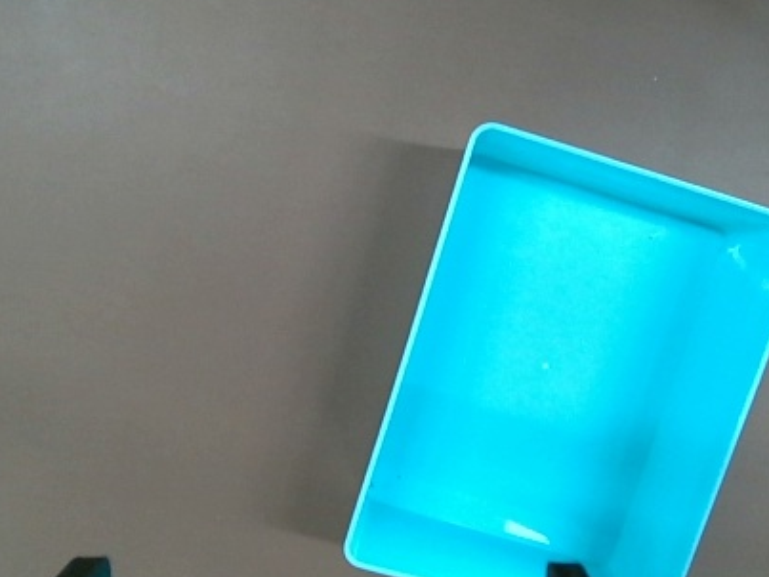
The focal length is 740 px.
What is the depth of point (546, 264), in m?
0.592
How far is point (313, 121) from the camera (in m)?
0.578
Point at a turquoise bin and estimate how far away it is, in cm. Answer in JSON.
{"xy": [605, 299], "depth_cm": 59.6}
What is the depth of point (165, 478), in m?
0.617
